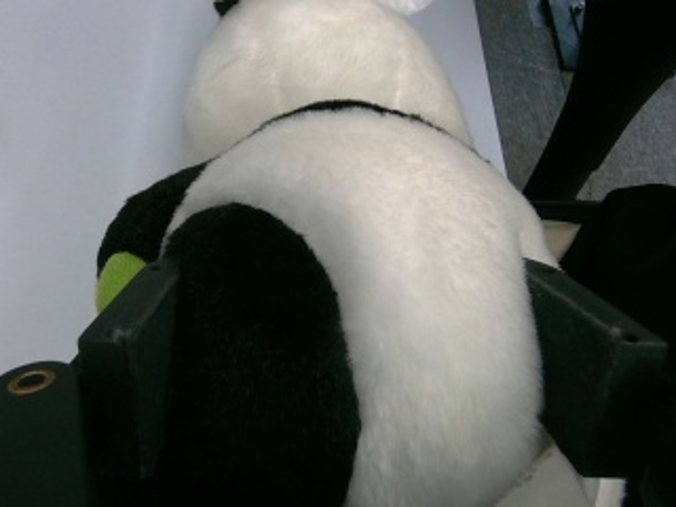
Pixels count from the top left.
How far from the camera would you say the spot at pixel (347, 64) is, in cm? Estimated at 16.0 cm.
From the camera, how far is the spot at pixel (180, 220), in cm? 10.0 cm or so.
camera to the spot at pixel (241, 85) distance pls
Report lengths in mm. Around 162 mm.
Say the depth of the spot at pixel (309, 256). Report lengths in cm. Estimated at 8.5 cm.
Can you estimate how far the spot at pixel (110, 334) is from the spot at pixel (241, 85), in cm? I'd say 12.1 cm.
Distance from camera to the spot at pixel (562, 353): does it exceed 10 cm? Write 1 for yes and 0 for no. 0
